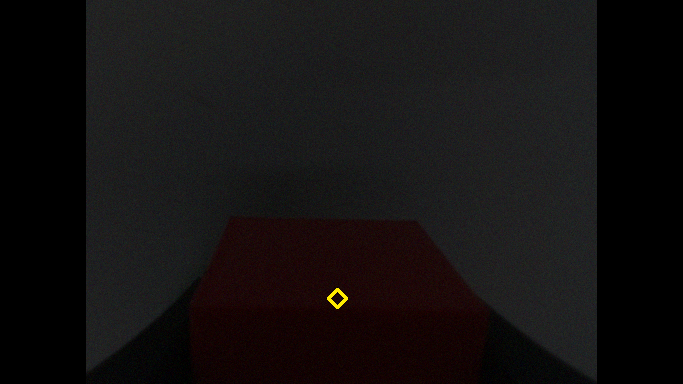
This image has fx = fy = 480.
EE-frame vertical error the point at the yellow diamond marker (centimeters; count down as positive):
-2.4
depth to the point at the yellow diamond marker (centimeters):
8.5
